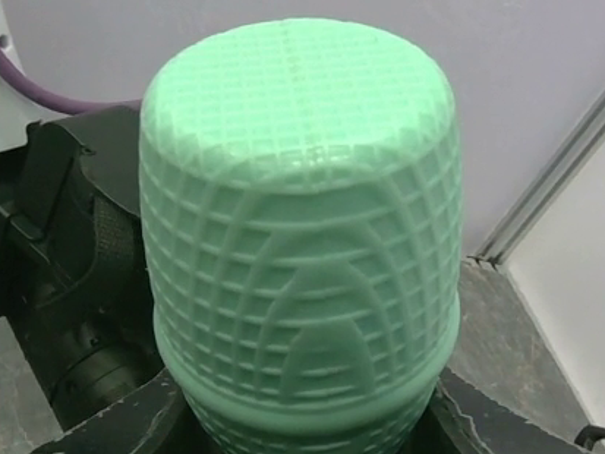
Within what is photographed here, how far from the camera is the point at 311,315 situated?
73 mm

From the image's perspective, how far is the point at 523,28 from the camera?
72.9 cm

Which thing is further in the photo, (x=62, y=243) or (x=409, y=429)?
(x=62, y=243)

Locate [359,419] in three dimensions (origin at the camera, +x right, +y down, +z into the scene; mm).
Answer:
(8, 26, 84)

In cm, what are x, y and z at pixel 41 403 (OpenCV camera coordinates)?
(-18.5, 12.6, 44.4)

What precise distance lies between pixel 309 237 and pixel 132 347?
7.57 inches

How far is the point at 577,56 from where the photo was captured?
764mm

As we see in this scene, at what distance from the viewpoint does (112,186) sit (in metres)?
0.205

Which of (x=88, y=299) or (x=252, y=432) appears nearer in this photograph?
(x=252, y=432)

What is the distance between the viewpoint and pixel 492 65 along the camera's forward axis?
0.752 meters

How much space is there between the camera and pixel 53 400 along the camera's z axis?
244mm

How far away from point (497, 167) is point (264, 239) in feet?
2.747

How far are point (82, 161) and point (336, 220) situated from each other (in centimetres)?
16.2

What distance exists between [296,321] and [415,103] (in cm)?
2.8

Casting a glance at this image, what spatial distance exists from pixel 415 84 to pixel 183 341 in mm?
44

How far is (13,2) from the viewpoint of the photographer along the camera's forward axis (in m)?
0.618

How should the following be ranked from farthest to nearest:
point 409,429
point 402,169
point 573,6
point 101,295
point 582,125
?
point 582,125
point 573,6
point 101,295
point 409,429
point 402,169

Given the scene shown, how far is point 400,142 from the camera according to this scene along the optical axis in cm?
6.6

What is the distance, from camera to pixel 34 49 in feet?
2.135

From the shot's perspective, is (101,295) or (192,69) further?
(101,295)

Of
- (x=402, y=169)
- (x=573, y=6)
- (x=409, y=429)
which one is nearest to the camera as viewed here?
(x=402, y=169)

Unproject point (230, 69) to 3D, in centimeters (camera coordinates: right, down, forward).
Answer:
(-0.8, -1.9, 7.7)
